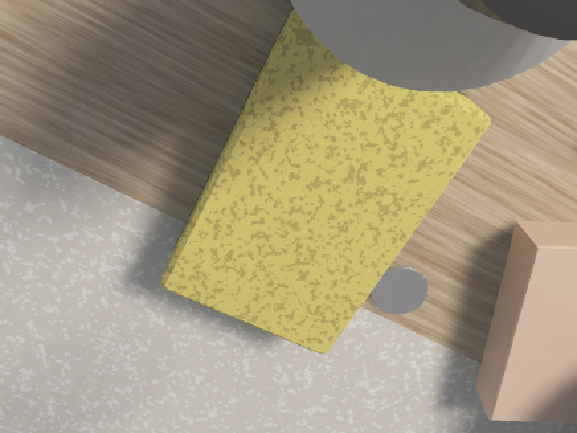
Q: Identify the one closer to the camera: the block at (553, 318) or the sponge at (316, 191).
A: the sponge
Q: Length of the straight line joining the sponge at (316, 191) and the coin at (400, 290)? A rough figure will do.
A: 77 millimeters
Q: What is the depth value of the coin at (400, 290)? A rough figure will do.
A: 241 millimeters
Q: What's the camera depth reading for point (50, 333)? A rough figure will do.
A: 255 millimeters
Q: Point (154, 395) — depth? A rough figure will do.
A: 273 millimeters
